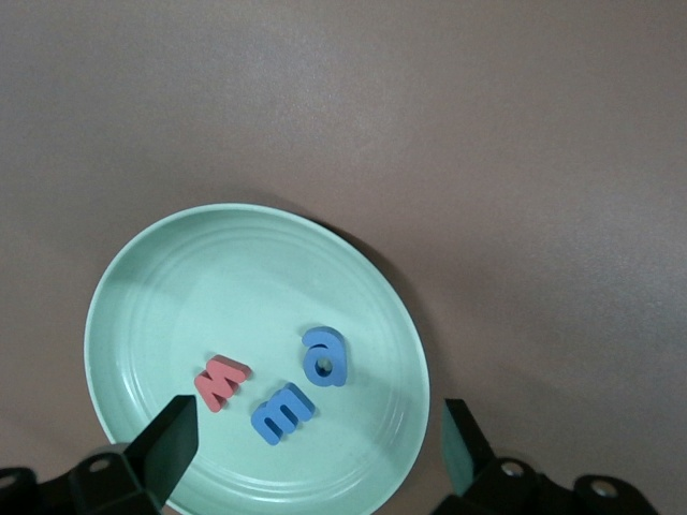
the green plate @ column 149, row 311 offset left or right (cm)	11 left
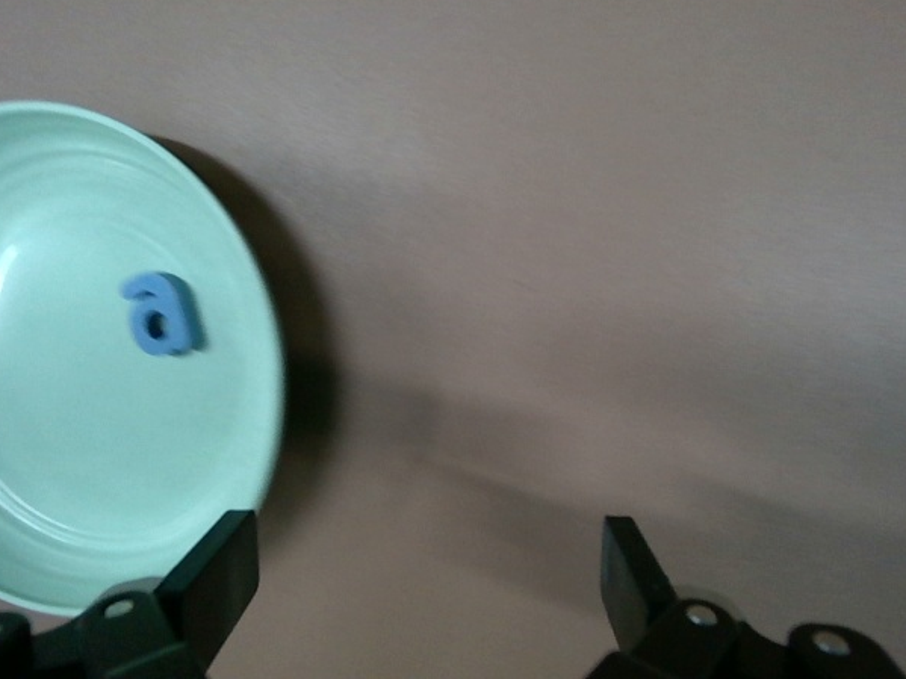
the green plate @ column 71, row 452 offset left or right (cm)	16 left
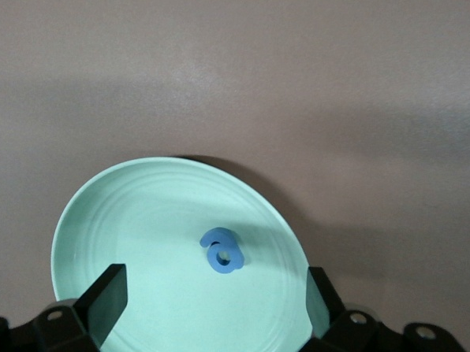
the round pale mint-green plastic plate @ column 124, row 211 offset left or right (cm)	8 left
